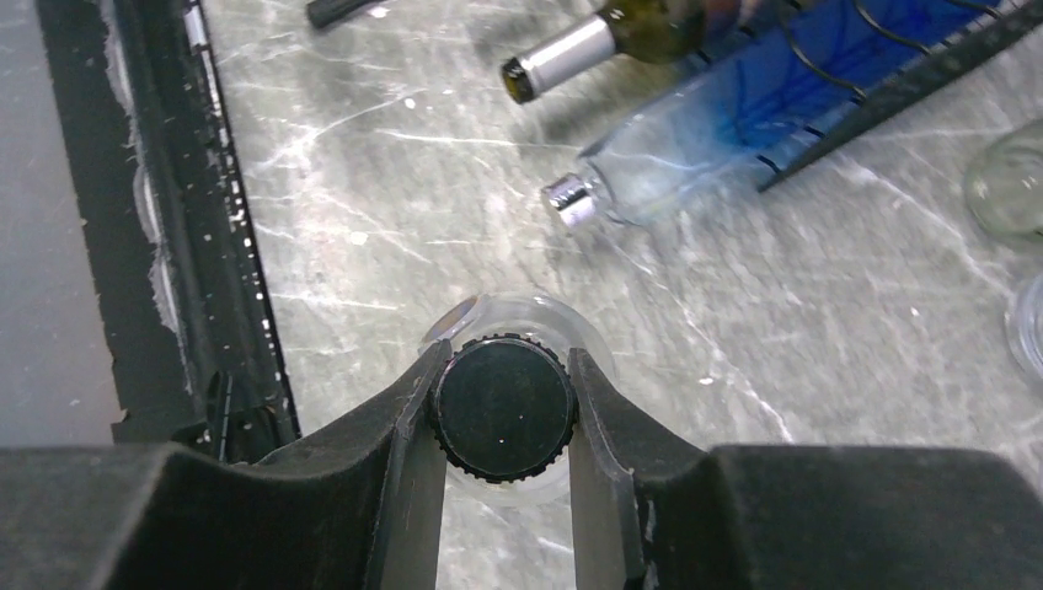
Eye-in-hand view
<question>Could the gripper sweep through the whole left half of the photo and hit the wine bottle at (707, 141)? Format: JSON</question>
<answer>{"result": "no"}</answer>
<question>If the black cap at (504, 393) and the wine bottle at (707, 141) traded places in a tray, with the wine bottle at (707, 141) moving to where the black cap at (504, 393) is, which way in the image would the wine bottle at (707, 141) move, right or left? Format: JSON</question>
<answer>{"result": "left"}</answer>
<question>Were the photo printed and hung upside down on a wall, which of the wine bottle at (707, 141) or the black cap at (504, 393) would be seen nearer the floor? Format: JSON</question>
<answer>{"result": "the wine bottle"}</answer>
